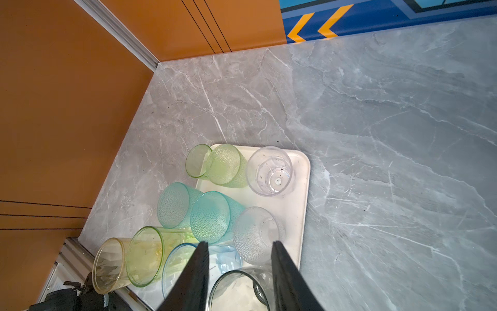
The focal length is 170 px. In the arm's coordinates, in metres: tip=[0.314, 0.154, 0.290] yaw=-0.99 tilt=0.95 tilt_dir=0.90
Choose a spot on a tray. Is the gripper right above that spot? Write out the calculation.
Tray: at (287, 205)
Where the gripper would land: (300, 237)
Error right in the picture ≈ -0.018 m
Error up in the picture ≈ 0.055 m
Picture right, in the arm's axes = (cos(yaw), sin(yaw)) = (cos(-0.99), sin(-0.99)) = (0.549, -0.836)
Picture up, in the arm's axes = (-sin(yaw), cos(yaw)) = (0.836, 0.549)
Move = error right * picture right + error up * picture up = -0.018 * (0.549, -0.836) + 0.055 * (0.836, 0.549) = (0.036, 0.045) m
Goal = tip + move = (0.314, 0.154) + (0.036, 0.045) = (0.350, 0.199) m
Length of the move = sqrt(0.036^2 + 0.045^2) = 0.058 m
Lined up (within 0.02 m)? 0.058 >= 0.02, so no
